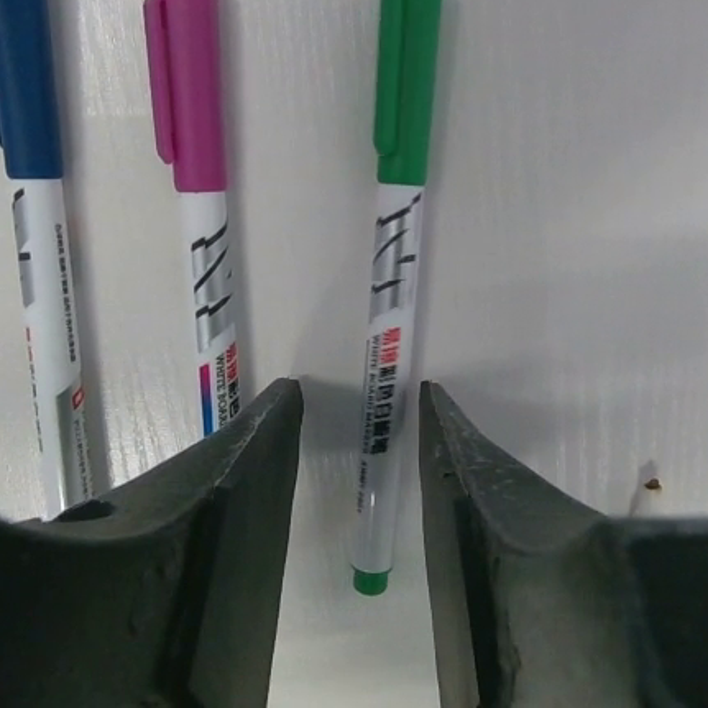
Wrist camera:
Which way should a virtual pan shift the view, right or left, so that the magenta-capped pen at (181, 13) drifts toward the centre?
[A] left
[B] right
[A]
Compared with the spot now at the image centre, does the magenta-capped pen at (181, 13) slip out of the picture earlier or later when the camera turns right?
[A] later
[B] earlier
[B]
